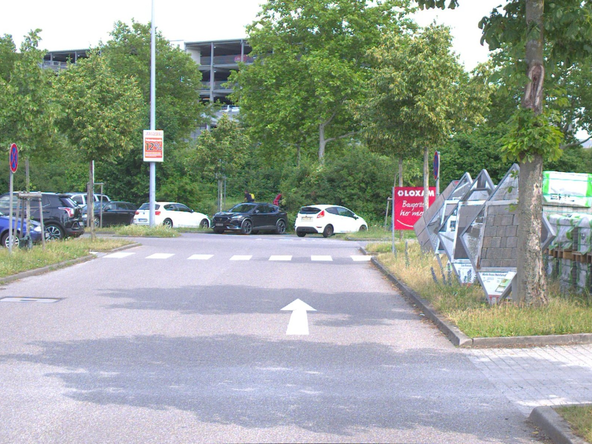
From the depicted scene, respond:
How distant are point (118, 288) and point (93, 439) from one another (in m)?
12.5

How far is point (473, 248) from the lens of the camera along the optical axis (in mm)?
16401

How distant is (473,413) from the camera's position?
8.92m

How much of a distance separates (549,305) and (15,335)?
585cm

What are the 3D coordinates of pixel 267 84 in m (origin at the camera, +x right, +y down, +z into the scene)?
(-1.70, -8.21, 76.07)

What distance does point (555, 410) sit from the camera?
9.06 meters

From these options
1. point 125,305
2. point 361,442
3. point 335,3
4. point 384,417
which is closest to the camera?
point 361,442

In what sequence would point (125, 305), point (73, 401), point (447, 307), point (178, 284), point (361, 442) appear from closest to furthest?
1. point (361, 442)
2. point (73, 401)
3. point (447, 307)
4. point (125, 305)
5. point (178, 284)

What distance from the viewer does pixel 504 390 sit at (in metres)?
9.96

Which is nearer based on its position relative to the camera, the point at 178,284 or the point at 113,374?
the point at 113,374

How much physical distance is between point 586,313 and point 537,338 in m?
1.28

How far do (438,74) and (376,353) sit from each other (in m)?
15.1

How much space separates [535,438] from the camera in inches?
317

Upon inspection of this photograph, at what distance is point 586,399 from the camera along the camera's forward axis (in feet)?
31.4

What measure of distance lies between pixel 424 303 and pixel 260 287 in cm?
390

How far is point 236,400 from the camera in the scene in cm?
944

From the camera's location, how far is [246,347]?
41.6 ft

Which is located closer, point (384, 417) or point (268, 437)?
point (268, 437)

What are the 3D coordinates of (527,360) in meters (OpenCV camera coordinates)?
(2.14, 1.28, 11.72)

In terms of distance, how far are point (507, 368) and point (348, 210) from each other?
45095 mm

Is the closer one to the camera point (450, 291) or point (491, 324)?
point (491, 324)

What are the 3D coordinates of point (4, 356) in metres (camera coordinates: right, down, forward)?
(-2.71, 1.24, 11.80)

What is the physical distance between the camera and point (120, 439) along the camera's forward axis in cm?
792
